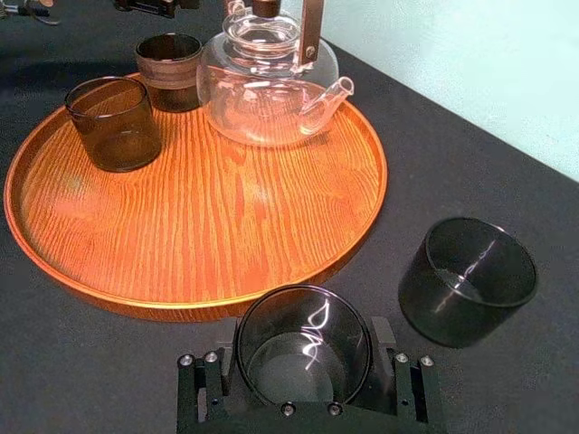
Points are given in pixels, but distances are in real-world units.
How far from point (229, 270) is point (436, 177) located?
8.47 inches

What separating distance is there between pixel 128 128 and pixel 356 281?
22.3cm

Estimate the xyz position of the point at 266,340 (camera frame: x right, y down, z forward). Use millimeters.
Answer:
(-14, 67, 202)

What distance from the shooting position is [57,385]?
205mm

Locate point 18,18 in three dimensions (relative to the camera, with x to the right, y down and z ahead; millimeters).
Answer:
(-417, -313, 542)

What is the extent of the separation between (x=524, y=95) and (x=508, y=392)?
0.966 feet

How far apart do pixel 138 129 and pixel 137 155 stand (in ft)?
0.081

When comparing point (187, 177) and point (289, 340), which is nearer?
point (289, 340)

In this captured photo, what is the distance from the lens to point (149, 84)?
36.7 centimetres

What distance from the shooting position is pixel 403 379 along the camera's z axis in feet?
0.482

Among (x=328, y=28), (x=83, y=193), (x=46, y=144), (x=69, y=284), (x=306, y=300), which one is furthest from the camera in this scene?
(x=328, y=28)

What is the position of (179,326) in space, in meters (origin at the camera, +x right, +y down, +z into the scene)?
(-0.073, 0.068, 0.231)

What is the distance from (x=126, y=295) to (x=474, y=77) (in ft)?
1.336

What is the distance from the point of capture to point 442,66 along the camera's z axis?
16.37 inches

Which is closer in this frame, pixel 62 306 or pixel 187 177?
pixel 62 306

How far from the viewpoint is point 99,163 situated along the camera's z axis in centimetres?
31.3

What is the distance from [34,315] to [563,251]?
0.394m

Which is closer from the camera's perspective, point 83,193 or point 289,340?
point 289,340

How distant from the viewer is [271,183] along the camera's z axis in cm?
32.2

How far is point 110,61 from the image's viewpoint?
18.42 inches

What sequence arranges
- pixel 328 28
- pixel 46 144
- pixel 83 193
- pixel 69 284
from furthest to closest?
pixel 328 28 → pixel 46 144 → pixel 83 193 → pixel 69 284

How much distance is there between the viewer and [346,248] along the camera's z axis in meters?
0.257

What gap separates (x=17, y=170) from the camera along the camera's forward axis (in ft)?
1.000
